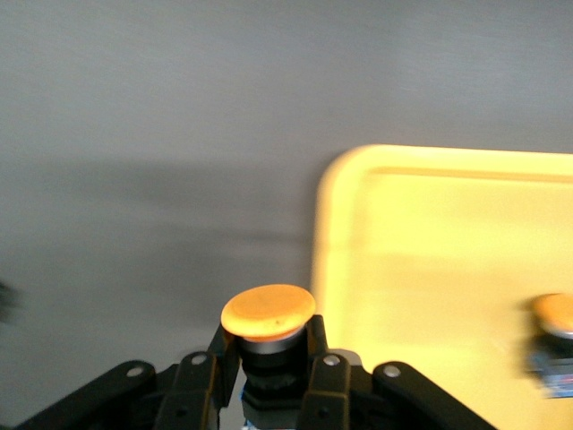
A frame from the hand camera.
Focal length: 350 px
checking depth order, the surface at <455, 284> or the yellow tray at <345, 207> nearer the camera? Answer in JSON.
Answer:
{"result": "yellow tray at <345, 207>"}
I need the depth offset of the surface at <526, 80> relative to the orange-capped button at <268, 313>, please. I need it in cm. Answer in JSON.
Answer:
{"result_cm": 10.2}
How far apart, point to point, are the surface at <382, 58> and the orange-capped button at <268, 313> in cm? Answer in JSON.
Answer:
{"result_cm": 19.5}
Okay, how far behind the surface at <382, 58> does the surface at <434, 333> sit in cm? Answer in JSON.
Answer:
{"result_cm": 6.0}
